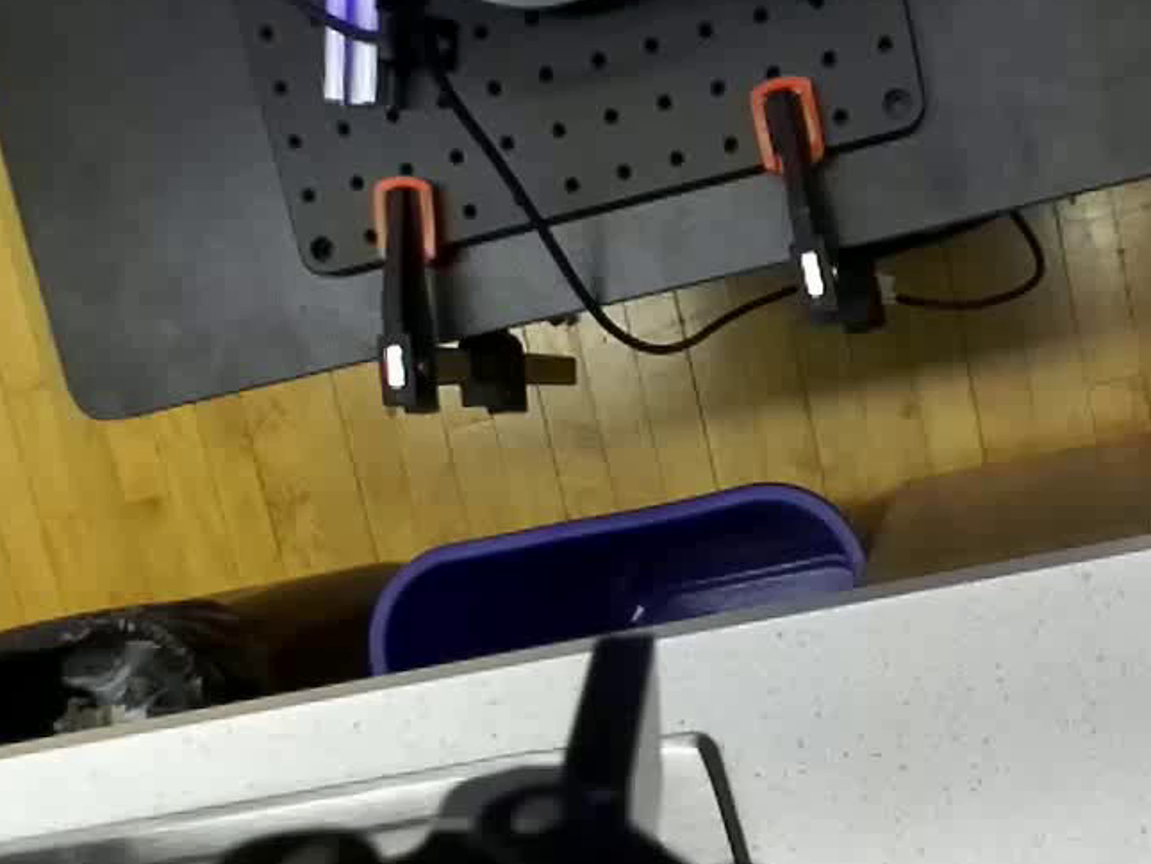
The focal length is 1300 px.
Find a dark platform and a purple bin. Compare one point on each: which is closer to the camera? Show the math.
Dark platform: pixel (1126, 100), depth ≈ 56.8 cm
Purple bin: pixel (521, 600), depth ≈ 109.3 cm
Comparison: 56.8 < 109.3
Closer to the camera: dark platform
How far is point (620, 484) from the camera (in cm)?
146.4
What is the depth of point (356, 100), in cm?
59.8
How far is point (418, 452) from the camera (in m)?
1.498
